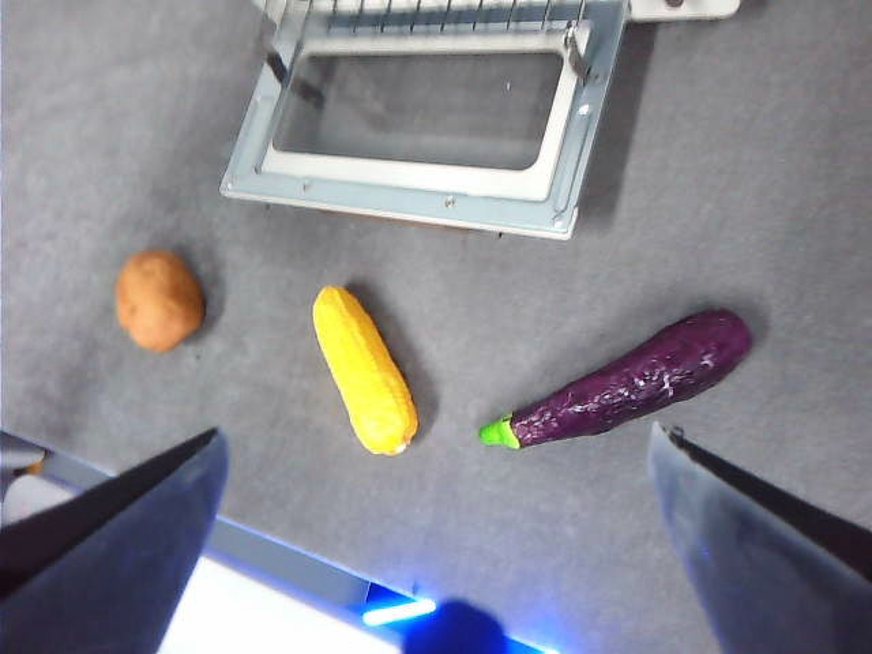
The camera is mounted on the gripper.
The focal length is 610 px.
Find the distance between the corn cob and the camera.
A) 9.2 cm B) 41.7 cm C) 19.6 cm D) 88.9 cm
B)
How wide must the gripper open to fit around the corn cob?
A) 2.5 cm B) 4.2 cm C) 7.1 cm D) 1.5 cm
B)
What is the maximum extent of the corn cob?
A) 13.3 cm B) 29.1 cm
A)
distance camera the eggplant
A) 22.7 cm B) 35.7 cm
B)
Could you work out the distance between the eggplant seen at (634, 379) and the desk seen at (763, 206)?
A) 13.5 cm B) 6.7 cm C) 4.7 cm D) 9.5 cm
A)
